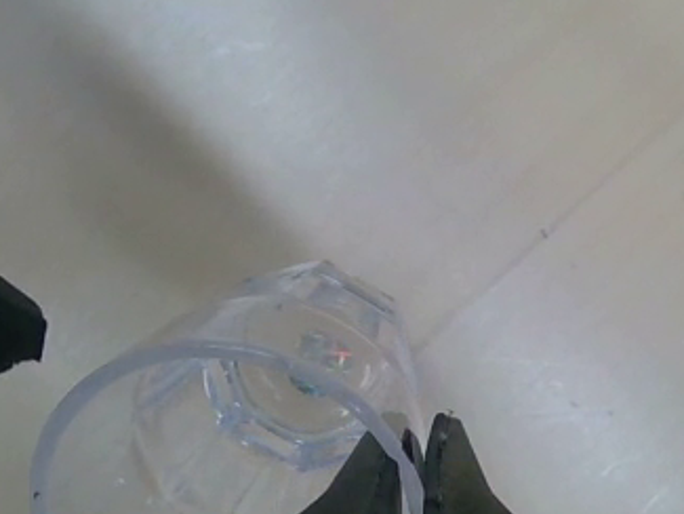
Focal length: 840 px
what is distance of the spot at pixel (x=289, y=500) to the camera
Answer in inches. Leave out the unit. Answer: 11.0
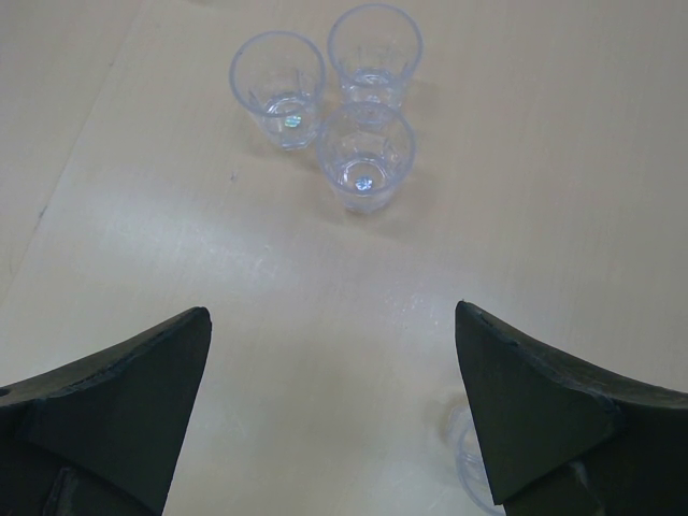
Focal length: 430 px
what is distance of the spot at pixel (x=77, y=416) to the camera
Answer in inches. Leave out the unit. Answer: 3.0
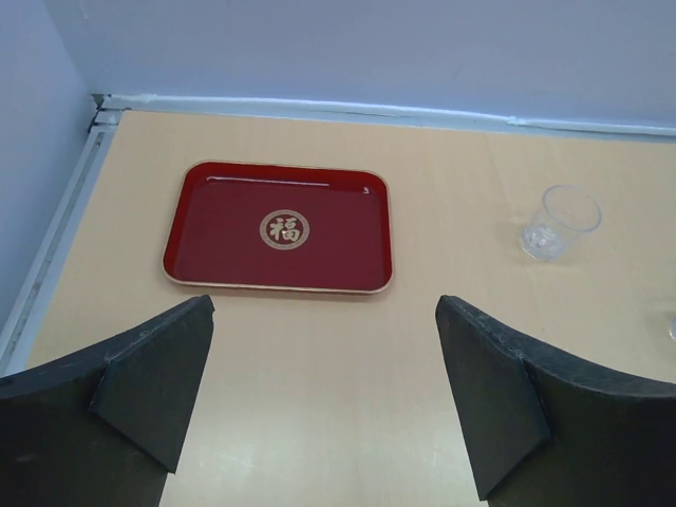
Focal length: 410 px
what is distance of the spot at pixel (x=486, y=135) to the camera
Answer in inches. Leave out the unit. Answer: 23.6
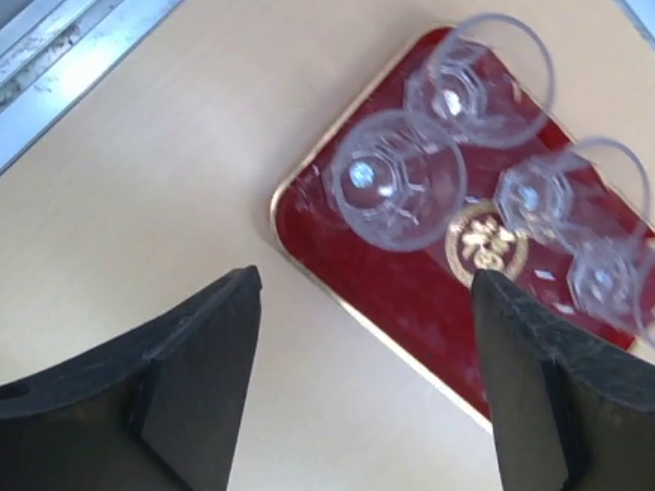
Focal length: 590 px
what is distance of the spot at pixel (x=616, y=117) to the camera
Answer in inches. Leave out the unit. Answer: 14.6
